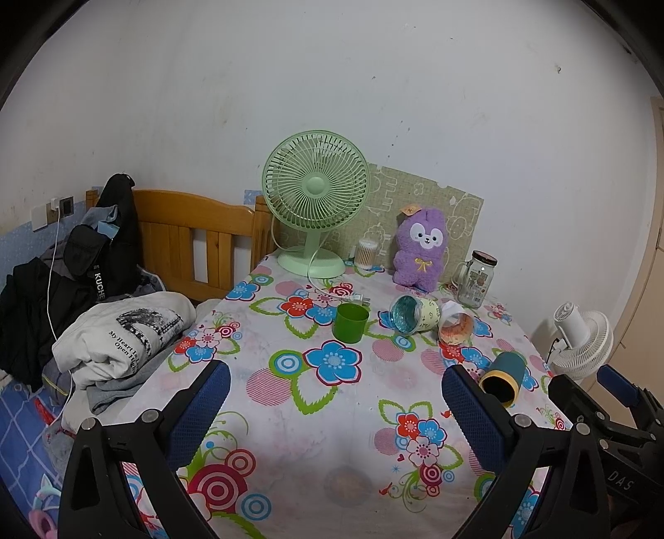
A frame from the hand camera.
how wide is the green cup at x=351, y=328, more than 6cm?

nope

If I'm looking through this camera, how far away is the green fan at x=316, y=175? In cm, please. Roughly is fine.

45cm

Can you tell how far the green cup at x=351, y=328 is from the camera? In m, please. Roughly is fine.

0.39m

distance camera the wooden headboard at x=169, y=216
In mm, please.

699mm

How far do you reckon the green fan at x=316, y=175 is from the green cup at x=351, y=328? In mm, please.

293mm

